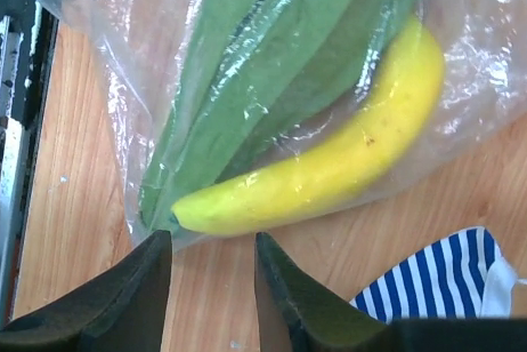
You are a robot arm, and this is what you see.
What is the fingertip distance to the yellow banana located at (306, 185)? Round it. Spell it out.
seven centimetres
